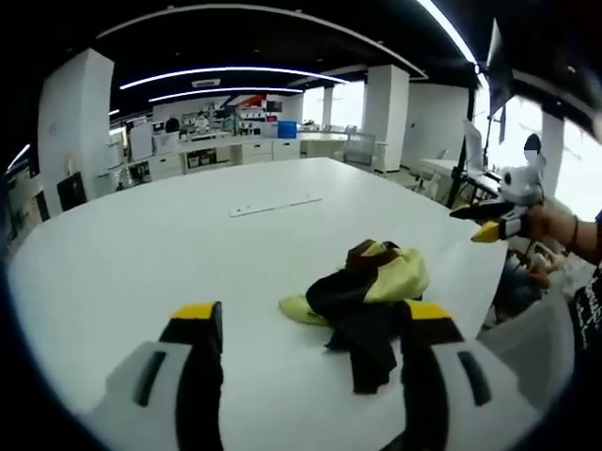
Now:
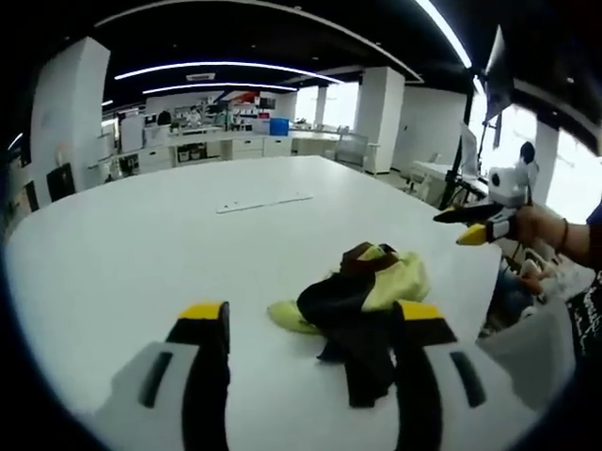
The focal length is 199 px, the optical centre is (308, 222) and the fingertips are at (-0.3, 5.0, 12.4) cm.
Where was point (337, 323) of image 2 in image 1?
[342, 315]
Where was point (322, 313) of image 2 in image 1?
[328, 305]
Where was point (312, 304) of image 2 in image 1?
[320, 297]
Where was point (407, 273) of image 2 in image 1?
[407, 268]
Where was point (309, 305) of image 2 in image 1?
[317, 298]
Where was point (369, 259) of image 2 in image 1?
[371, 255]
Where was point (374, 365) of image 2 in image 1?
[377, 353]
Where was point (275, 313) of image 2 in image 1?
[285, 307]
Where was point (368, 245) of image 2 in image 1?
[371, 242]
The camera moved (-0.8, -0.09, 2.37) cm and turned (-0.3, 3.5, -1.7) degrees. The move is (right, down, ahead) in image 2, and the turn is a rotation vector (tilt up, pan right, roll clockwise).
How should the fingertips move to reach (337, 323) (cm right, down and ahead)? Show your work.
In image 1: (342, 315)
Lens distortion: small
Corrected for the turn = (342, 315) rotated by (0.3, -3.5, 1.7) degrees = (327, 314)
Parallax in x = 327 - 337 = -10 px
Pixels from centre = 327 - 308 = 19 px
Depth = (focal length × move right - pixels from centre × move ahead) / parallax = (199 × (-0.8) - 19 × 2.37) / (-10) = (-159.2 - 45.03) / (-10) = -204.23 / (-10) = 20.4 cm
Right of the camera ≈ 3.2 cm
Down from the camera ≈ 11.6 cm
From the fingertips = (right, down, depth) - fingertips = (3.2, 11.6, 20.4) - (-0.3, 5.0, 12.4) = (3.5, 6.6, 8.0) cm
Between the fingers? no
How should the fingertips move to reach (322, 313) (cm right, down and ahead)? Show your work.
In image 1: (328, 305)
Lens distortion: small
Corrected for the turn = (328, 305) rotated by (0.3, -3.5, 1.7) degrees = (313, 304)
Parallax in x = 313 - 322 = -9 px, too small to triangulate
Depth by eye ≈ 20.6 cm
Right of the camera ≈ 1.5 cm
Down from the camera ≈ 10.2 cm
From the fingertips = (right, down, depth) - fingertips = (1.5, 10.2, 20.6) - (-0.3, 5.0, 12.4) = (1.8, 5.2, 8.2) cm
Between the fingers? no
